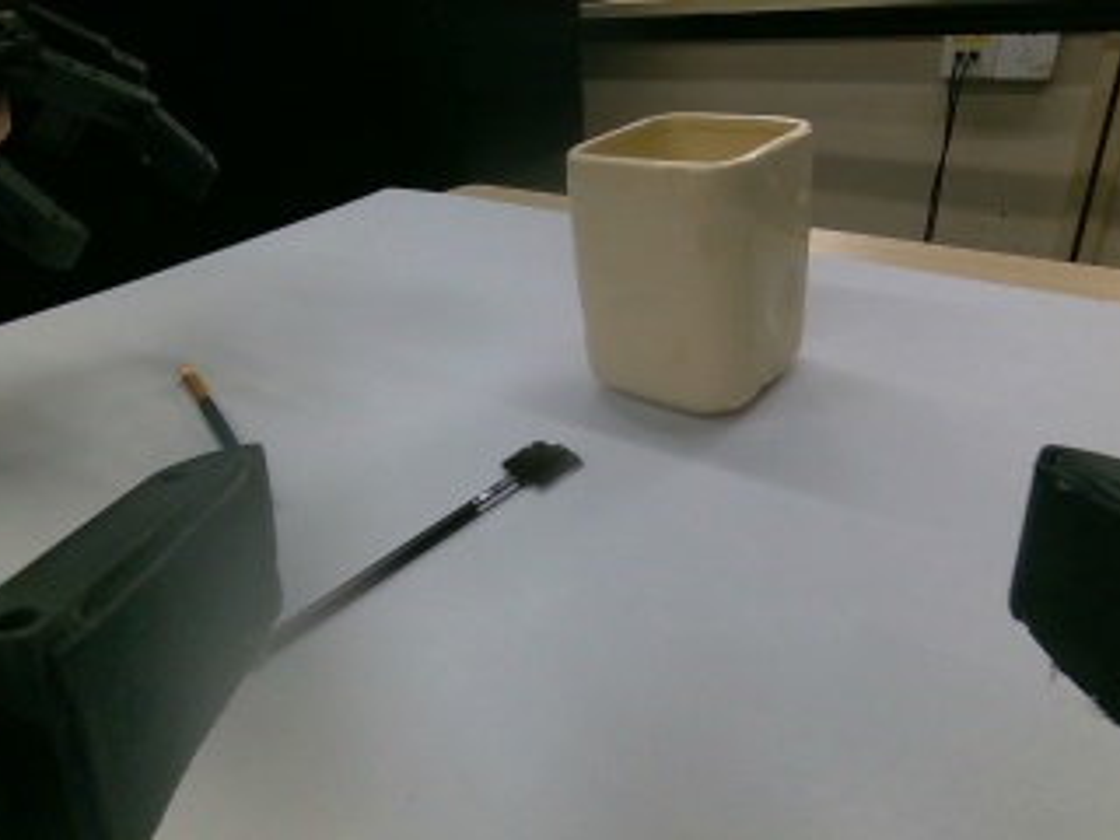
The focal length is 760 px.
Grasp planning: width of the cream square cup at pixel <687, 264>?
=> 9.8 centimetres
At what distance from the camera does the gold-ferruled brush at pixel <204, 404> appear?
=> 38.1 centimetres
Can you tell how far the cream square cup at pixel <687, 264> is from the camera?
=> 28.8 centimetres
